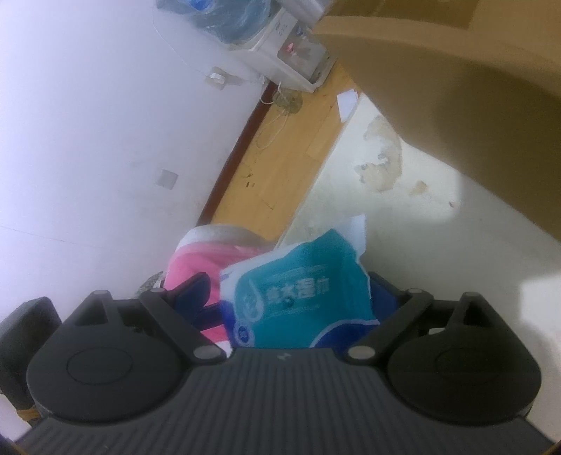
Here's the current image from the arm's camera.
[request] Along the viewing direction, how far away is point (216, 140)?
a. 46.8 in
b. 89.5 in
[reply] a.
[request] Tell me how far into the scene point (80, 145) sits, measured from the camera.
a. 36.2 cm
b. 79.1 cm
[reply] b.
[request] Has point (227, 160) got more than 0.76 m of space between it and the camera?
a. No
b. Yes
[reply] b.
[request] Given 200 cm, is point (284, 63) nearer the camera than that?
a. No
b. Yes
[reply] b.
